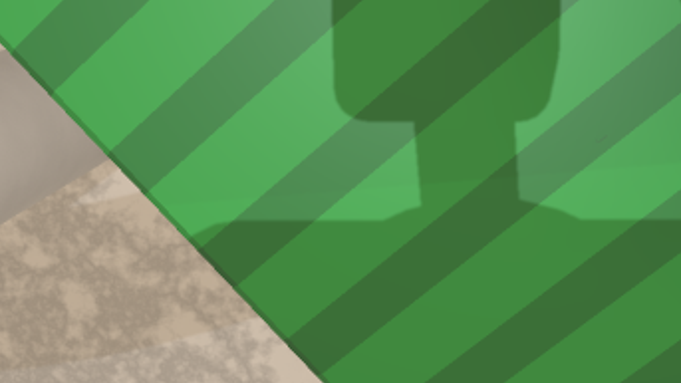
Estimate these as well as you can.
I need to know if the spot at x=398, y=94 is closer than 72 millimeters to the camera.
[a] Yes
[b] No
Answer: b
I need to know if the spot at x=68, y=253 is closer than 440 millimeters to the camera.
[a] Yes
[b] No
Answer: b
I need to know if the spot at x=467, y=300 is closer than 230 millimeters to the camera.
[a] No
[b] Yes
Answer: b
